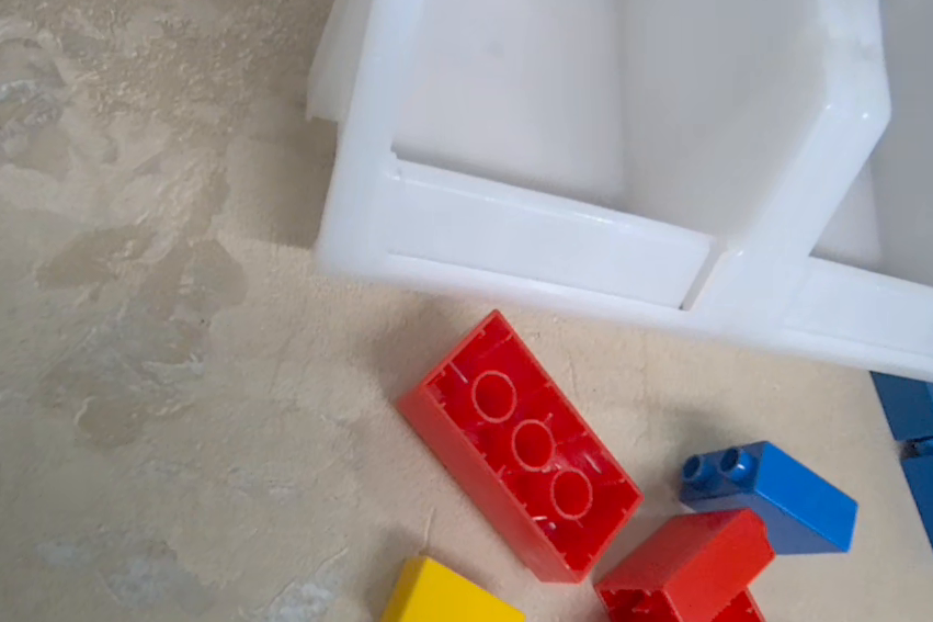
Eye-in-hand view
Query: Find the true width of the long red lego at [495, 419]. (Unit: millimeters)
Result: ~37 millimeters.
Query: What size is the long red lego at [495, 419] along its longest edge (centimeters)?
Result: ~6.5 centimeters.
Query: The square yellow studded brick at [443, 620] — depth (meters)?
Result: ~0.185 meters.
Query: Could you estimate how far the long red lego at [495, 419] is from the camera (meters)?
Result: ~0.194 meters.
